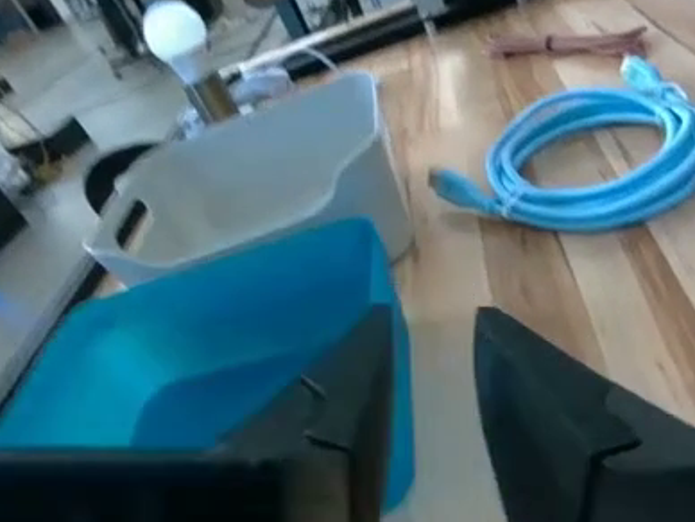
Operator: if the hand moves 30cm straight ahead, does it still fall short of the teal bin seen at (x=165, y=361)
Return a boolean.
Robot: false
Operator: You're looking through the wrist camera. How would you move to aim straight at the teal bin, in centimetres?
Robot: 14.6cm to the left, 13.2cm down
